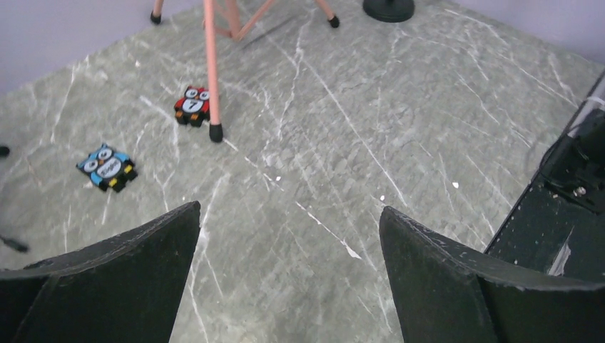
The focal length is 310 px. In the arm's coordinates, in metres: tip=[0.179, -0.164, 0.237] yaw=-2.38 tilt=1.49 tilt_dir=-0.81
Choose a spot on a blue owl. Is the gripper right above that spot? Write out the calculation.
Blue owl: at (108, 166)
Going straight down, the gripper lands at: (294, 308)
Offset right in the picture ≈ -0.255 m
Offset up in the picture ≈ 0.170 m
Picture right, in the arm's axes = (cos(yaw), sin(yaw)) = (cos(-2.38), sin(-2.38)) = (-0.724, -0.690)
Picture up, in the arm's axes = (-sin(yaw), cos(yaw)) = (0.690, -0.724)
Move = offset right · picture right + offset up · picture up = -0.255 · (-0.724, -0.690) + 0.170 · (0.690, -0.724) = (0.302, 0.053) m
New position = tip + move = (0.179, -0.164) + (0.302, 0.053) = (0.481, -0.111) m
Distance to move = √(0.302² + 0.053²) = 0.307 m
Lined up (within 0.02 m)? 0.307 ≥ 0.02, so no
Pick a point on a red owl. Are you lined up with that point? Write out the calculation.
Red owl: at (192, 107)
Going straight down, the gripper lands at: (294, 308)
Offset right in the picture ≈ -0.163 m
Offset up in the picture ≈ 0.280 m
Picture right, in the arm's axes = (cos(yaw), sin(yaw)) = (cos(-2.38), sin(-2.38)) = (-0.724, -0.690)
Picture up, in the arm's axes = (-sin(yaw), cos(yaw)) = (0.690, -0.724)
Move = offset right · picture right + offset up · picture up = -0.163 · (-0.724, -0.690) + 0.280 · (0.690, -0.724) = (0.311, -0.090) m
New position = tip + move = (0.179, -0.164) + (0.311, -0.090) = (0.490, -0.254) m
Distance to move = √(0.311² + (-0.090)²) = 0.324 m
Lined up (within 0.02 m)? 0.324 ≥ 0.02, so no
